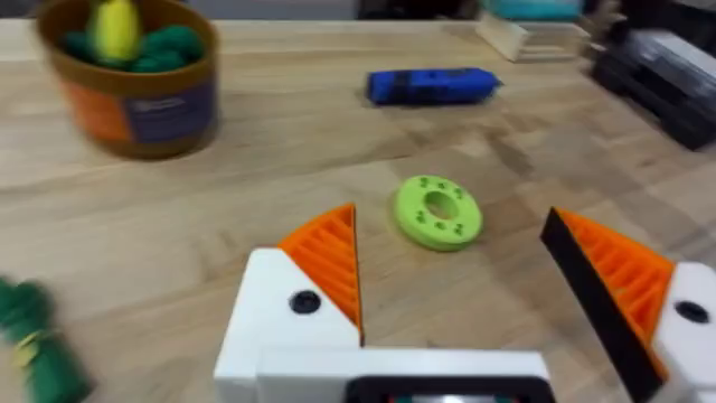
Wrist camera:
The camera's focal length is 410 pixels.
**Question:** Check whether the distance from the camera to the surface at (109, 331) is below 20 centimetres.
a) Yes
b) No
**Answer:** b) No

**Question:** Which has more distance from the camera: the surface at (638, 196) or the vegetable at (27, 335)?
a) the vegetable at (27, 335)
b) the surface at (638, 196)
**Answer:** b) the surface at (638, 196)

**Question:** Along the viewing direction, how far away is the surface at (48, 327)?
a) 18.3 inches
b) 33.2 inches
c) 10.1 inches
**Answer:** c) 10.1 inches

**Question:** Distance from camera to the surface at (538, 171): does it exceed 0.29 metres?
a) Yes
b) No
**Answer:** a) Yes

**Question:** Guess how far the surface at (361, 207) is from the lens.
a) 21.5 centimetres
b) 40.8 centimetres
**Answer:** b) 40.8 centimetres

